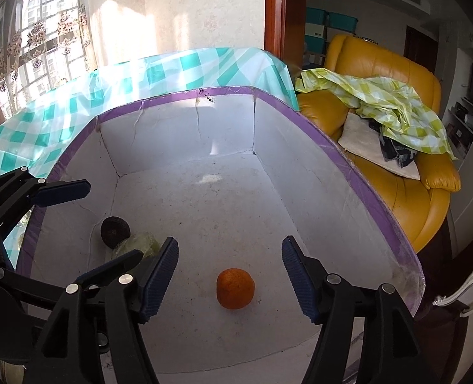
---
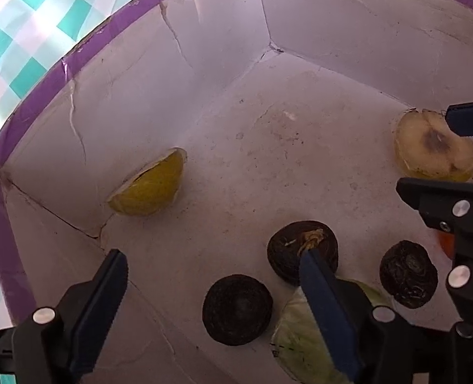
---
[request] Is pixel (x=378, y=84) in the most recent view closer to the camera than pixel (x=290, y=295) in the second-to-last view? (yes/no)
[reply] no
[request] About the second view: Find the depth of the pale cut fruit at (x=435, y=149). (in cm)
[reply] approx. 16.1 cm
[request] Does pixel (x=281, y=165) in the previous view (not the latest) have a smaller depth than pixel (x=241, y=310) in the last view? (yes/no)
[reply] no
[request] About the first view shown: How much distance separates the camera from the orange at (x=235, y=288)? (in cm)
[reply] approx. 14.8 cm
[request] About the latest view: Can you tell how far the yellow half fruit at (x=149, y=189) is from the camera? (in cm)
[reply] approx. 18.8 cm
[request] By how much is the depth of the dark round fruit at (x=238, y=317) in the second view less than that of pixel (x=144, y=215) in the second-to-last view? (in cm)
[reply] 8.7 cm
